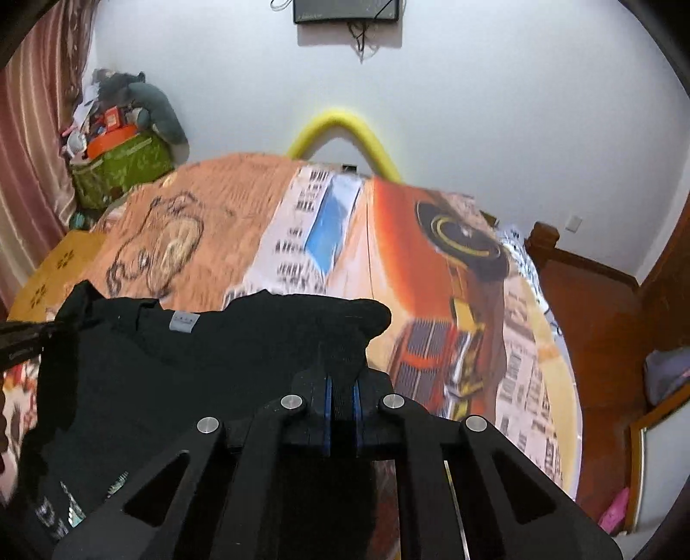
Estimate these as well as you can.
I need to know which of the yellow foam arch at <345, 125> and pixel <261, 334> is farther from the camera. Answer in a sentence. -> It would be the yellow foam arch at <345, 125>.
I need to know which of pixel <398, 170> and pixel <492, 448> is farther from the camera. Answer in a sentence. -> It would be pixel <398, 170>.
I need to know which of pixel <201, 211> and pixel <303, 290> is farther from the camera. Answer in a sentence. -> It would be pixel <201, 211>.
